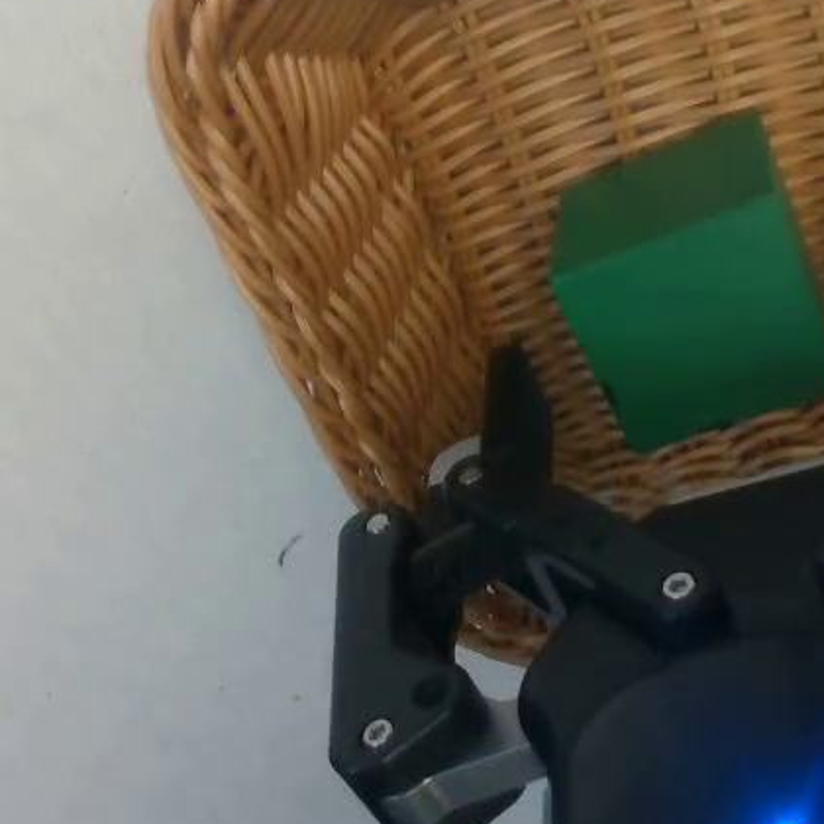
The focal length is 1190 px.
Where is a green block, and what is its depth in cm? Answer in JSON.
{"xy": [695, 285], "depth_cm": 24.8}
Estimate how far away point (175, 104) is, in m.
0.232
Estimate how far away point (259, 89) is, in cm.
24.3
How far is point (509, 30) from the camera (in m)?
0.272
